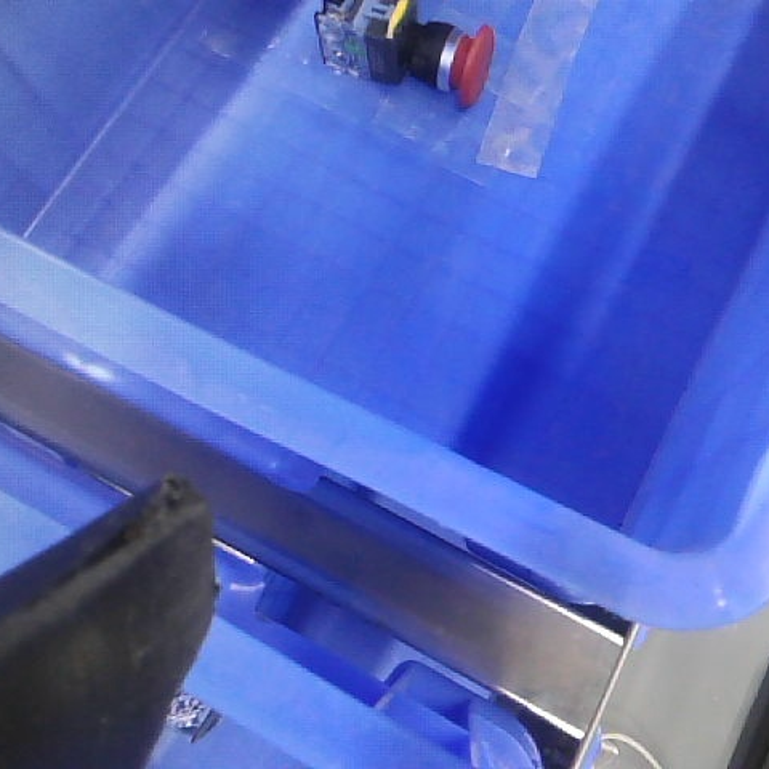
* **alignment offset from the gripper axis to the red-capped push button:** Left by 0.7 centimetres / up by 6.5 centimetres.
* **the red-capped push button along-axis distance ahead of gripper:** 30.0 centimetres.
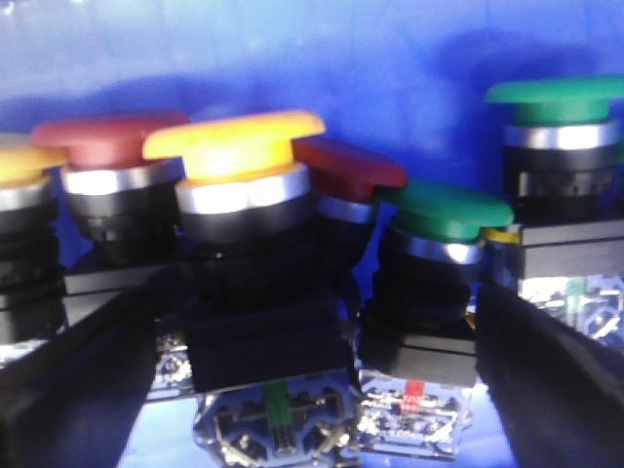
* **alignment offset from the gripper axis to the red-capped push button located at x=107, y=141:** Left by 4.8 centimetres / up by 4.8 centimetres.
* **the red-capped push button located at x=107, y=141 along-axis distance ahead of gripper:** 1.6 centimetres.
